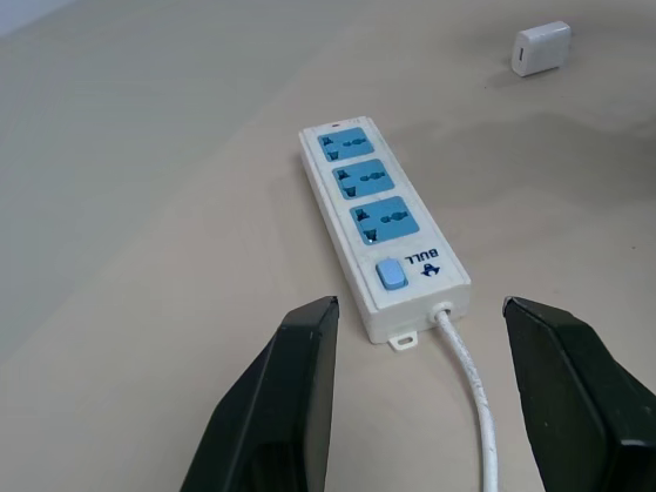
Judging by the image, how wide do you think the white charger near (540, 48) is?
Approximately 5.2 centimetres.
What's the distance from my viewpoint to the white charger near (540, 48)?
Approximately 39.1 centimetres.
